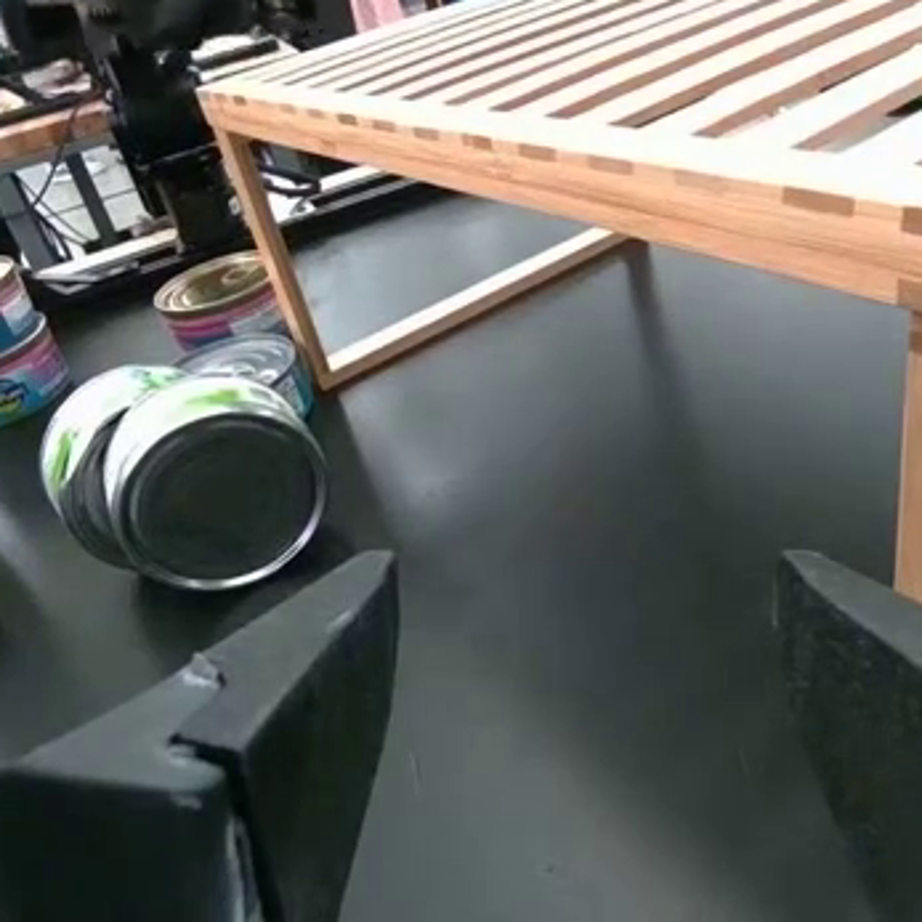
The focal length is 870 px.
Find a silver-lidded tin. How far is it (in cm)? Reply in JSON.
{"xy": [211, 466], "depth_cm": 33.4}
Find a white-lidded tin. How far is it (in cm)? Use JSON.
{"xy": [89, 415], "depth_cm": 34.5}
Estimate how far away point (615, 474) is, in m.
0.38
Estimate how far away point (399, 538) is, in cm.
37.3
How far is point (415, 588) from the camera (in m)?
0.34
